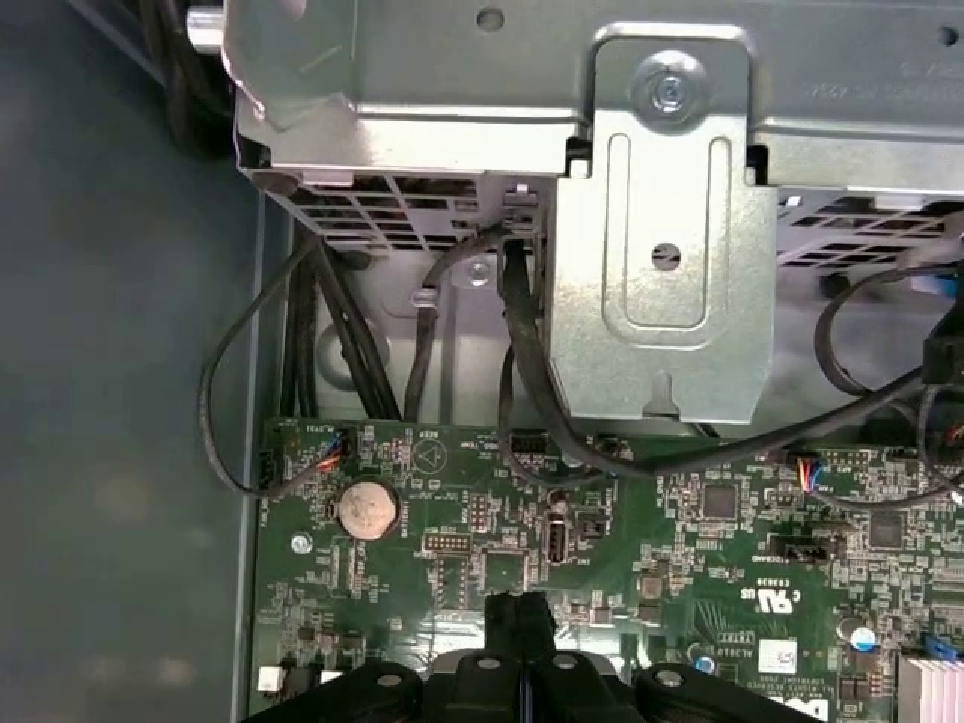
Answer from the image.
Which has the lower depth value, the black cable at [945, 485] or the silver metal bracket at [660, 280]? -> silver metal bracket
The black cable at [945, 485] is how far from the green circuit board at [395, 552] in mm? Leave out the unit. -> 189
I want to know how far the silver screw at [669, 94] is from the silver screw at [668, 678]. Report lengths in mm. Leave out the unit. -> 116
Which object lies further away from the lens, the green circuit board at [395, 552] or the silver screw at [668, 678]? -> green circuit board
